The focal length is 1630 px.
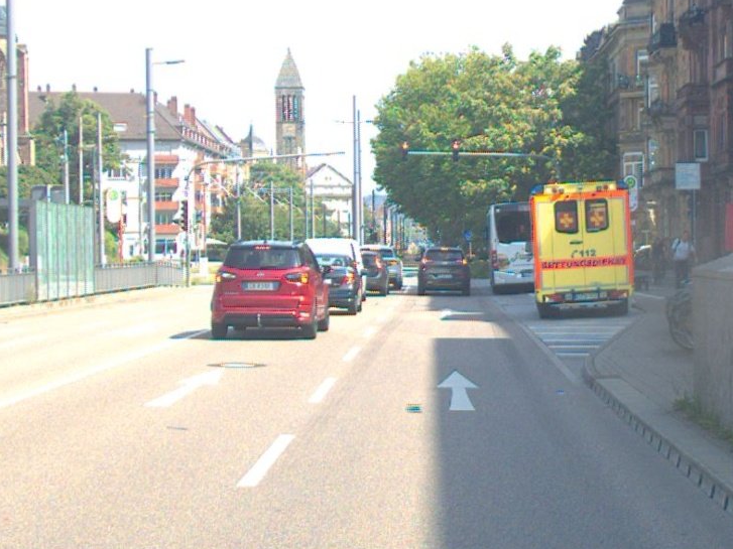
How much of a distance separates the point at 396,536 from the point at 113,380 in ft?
35.2

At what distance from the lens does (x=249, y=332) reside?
29.6 m

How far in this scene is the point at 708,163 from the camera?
77.0 metres

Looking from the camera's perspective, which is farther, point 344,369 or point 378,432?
point 344,369

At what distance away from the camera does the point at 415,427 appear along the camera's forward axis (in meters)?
14.6

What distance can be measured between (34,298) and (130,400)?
27988mm

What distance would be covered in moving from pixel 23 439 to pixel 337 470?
325 centimetres

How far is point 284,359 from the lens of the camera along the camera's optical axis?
905 inches

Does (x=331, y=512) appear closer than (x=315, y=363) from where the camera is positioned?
Yes

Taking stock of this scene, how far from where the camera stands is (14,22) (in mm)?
43650

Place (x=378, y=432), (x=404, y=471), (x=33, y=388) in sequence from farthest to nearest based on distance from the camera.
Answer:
(x=33, y=388)
(x=378, y=432)
(x=404, y=471)

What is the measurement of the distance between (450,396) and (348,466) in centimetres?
584

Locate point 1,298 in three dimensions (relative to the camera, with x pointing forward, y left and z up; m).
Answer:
(41.49, 9.03, -0.56)

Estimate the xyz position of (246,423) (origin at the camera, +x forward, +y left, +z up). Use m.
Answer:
(14.86, 1.07, -1.28)

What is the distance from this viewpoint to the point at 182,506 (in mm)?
10025

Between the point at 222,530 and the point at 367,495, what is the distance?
1523 mm

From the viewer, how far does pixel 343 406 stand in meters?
16.5

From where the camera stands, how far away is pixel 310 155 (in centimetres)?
7338

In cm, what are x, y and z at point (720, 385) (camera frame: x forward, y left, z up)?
(1339, -295, -88)

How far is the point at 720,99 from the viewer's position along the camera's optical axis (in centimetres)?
6818

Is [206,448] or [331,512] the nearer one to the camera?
[331,512]

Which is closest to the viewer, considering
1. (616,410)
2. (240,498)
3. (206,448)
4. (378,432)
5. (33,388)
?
(240,498)

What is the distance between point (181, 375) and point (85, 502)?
9869 mm
